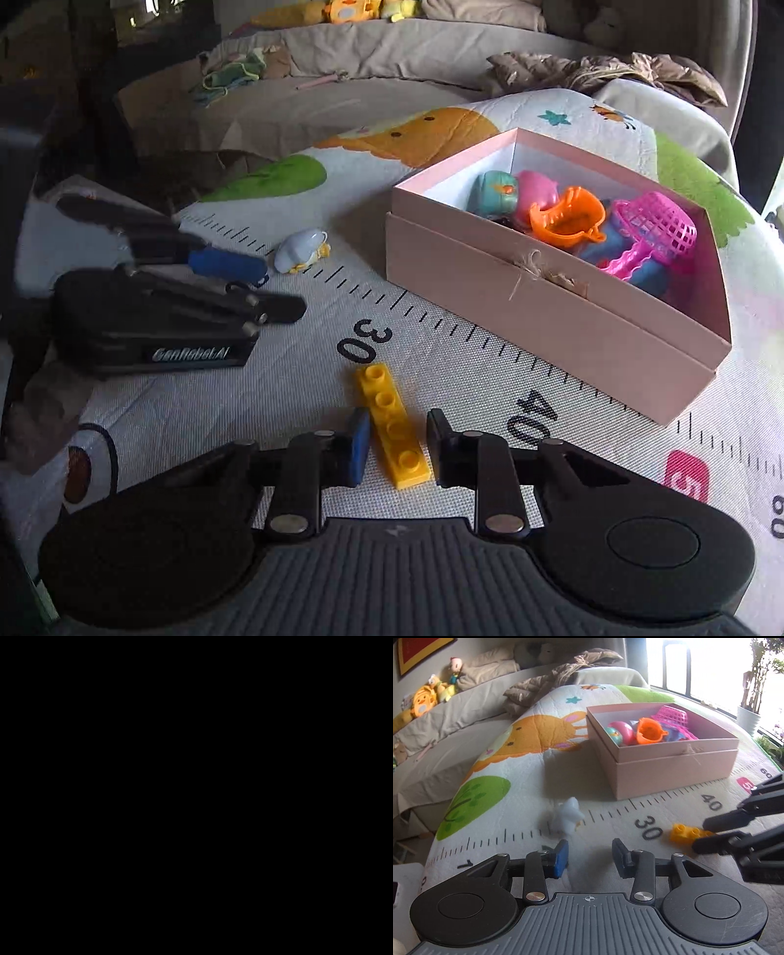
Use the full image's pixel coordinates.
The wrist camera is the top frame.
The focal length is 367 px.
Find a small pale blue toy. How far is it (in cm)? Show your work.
Position in the image: (298, 250)
Opposite edges: (272, 266), (327, 236)
Size in the image = sqrt((327 - 272)^2 + (266 - 236)^2) = 63 px
True size: about 4.3 cm
Depth = focal length * true size / size in the image = 367 * 4.3 / 63 = 25.0 cm
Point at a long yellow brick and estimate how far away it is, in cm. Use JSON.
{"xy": [392, 431], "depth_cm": 15.6}
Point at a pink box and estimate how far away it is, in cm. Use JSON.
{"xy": [538, 303], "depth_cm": 17.7}
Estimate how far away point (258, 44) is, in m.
1.37
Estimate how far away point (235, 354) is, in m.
0.14
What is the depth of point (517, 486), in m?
0.07
